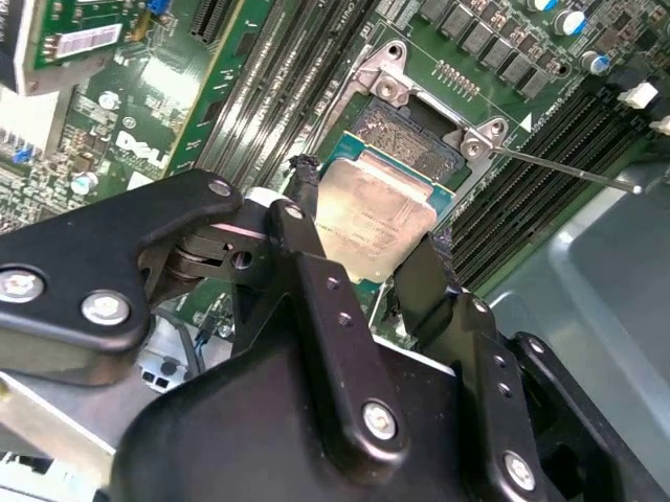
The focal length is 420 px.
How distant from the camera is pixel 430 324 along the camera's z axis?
0.127m

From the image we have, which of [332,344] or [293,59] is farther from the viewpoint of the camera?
[293,59]

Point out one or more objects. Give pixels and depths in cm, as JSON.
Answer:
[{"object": "thin locking lever", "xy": [565, 168], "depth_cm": 14.1}, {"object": "cpu", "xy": [383, 230], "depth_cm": 14.6}]

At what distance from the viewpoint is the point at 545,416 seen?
99 mm

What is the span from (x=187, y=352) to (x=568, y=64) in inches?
8.97

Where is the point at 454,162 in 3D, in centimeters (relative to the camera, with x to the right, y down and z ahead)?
(5.5, -3.9, 18.6)

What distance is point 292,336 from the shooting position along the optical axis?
0.078m

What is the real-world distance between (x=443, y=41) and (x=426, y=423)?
0.478 ft

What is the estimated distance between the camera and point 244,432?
5.7cm

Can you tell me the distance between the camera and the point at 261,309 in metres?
0.097

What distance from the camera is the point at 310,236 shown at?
0.104m

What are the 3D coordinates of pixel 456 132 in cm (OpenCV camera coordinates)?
(5.4, -5.1, 18.0)

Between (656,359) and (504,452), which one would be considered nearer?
(504,452)

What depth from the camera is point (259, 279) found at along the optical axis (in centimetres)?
10.8

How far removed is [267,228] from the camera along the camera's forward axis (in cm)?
10.7

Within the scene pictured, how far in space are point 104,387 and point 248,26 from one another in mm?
131

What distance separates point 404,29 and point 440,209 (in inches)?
2.90

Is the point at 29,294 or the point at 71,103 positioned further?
the point at 71,103
